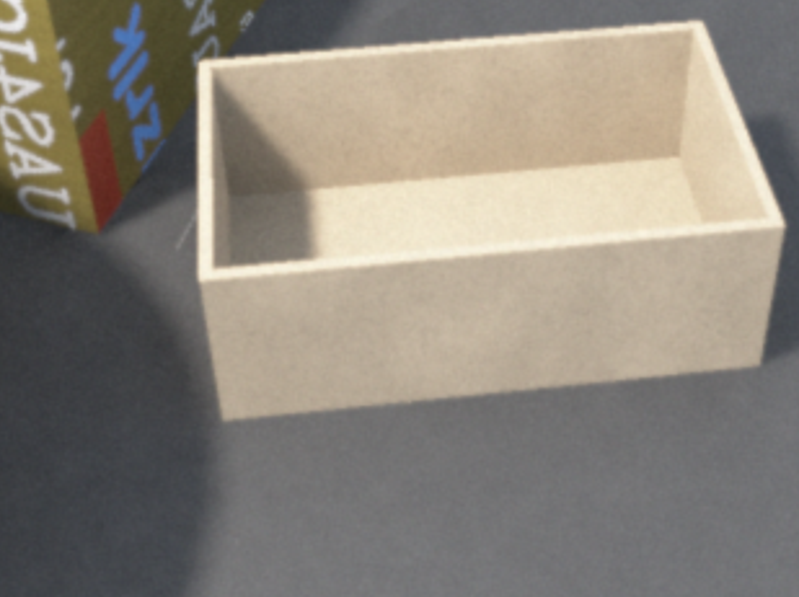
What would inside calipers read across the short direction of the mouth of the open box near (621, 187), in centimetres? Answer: Roughly 4.7 cm
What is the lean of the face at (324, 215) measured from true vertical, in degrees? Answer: Roughly 90 degrees
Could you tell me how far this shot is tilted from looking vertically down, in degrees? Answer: Roughly 44 degrees
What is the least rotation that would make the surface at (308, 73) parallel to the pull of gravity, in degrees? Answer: Roughly 1 degree
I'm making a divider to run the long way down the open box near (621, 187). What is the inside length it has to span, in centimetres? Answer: Roughly 8.1 cm
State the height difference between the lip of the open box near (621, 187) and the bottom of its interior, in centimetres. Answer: Roughly 2.9 cm
